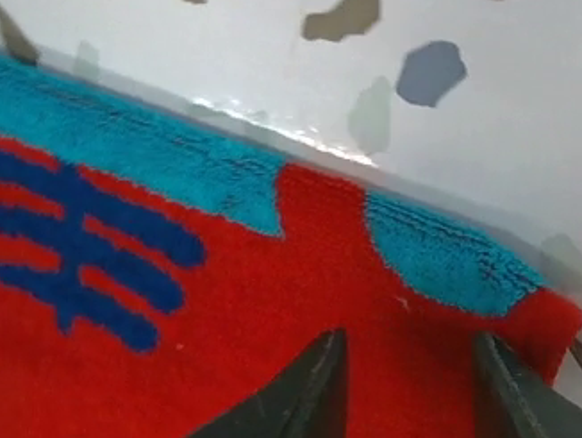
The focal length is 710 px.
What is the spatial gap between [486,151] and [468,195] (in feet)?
0.035

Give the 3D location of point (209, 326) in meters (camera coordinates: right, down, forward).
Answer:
(-0.020, 0.027, 0.183)

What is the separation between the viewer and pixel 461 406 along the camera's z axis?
0.160m

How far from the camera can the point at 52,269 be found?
0.650ft

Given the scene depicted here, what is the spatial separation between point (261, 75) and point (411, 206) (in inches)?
1.77

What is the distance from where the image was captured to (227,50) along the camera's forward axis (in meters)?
0.166

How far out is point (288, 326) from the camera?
0.174 metres

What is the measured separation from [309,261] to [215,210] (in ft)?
0.086

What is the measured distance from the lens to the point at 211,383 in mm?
188

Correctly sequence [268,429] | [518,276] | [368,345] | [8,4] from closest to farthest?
[268,429]
[518,276]
[368,345]
[8,4]

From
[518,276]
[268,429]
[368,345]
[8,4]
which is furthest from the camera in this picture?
[8,4]

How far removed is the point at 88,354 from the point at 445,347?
0.101 metres

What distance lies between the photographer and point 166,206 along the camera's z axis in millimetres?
179

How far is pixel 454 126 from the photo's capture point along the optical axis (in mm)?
148

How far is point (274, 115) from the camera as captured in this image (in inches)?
6.51

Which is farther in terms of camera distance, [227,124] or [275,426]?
[227,124]

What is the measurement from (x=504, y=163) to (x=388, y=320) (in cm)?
4.5

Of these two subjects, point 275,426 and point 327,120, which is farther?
point 327,120

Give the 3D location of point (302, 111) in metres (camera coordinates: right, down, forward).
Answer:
(0.003, -0.024, 0.162)

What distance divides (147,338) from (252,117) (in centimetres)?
6.7

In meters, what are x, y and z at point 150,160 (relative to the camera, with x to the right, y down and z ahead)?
(-0.033, -0.014, 0.176)

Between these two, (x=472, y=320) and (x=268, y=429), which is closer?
(x=268, y=429)

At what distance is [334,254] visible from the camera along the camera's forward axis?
0.537 ft
